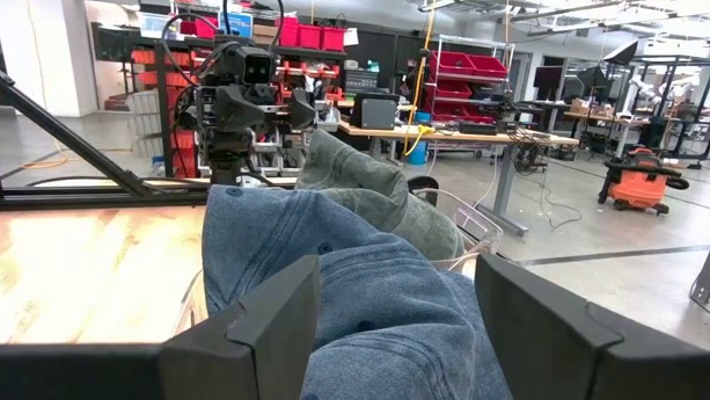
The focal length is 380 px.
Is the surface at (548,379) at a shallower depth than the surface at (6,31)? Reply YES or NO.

YES

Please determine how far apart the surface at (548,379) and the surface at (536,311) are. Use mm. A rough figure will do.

approximately 13 millimeters

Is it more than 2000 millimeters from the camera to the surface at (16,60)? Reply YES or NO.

YES

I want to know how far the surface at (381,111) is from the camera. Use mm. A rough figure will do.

approximately 2446 millimeters

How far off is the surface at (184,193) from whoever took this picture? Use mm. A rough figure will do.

approximately 716 millimeters

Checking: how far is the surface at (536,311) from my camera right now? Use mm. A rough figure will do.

approximately 73 millimeters

